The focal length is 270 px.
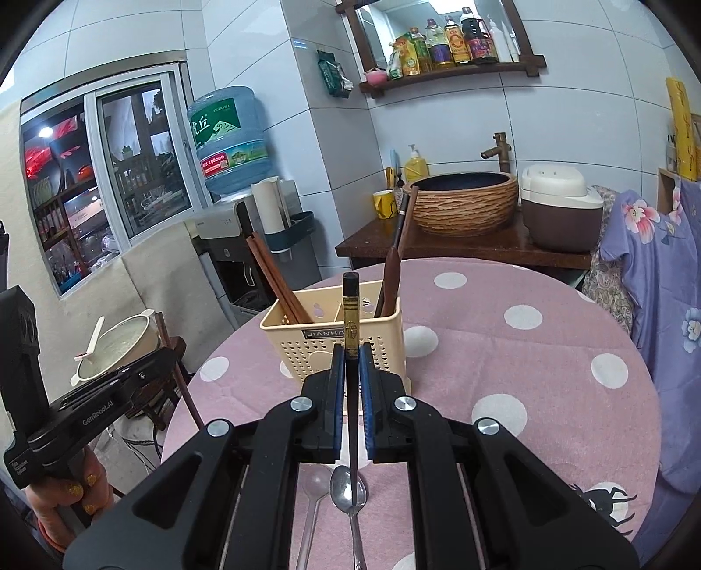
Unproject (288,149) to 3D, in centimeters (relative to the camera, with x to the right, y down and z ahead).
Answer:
(-22.4, -48.1, 86.9)

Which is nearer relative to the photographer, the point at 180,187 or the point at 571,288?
the point at 571,288

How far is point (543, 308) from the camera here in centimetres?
38.3

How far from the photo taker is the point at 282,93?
0.75 metres

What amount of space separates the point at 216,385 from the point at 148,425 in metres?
0.31

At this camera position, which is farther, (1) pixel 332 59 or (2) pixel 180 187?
(2) pixel 180 187

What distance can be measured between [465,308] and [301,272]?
2.288 ft

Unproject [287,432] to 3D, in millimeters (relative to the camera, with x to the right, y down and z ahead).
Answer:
(-17, 40, 62)

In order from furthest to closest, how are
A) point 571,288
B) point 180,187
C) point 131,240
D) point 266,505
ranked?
point 180,187 → point 131,240 → point 571,288 → point 266,505

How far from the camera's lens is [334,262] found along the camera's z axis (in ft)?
3.42

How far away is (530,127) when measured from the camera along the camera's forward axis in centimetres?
71.1

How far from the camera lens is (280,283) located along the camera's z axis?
12.03 inches

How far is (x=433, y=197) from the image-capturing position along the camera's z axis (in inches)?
26.45

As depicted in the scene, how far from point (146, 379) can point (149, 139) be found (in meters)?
1.17

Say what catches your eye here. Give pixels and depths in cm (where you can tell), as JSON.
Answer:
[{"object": "floral purple cloth", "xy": [657, 281]}, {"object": "metal spoon", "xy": [348, 491]}, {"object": "cream perforated utensil holder", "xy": [324, 342], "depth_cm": 25.6}, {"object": "gold band", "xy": [351, 325]}, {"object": "clear plastic spoon", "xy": [318, 487]}]

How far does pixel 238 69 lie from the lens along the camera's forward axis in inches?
30.24

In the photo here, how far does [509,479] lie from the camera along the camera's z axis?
4.1 centimetres

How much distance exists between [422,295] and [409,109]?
85.2 centimetres
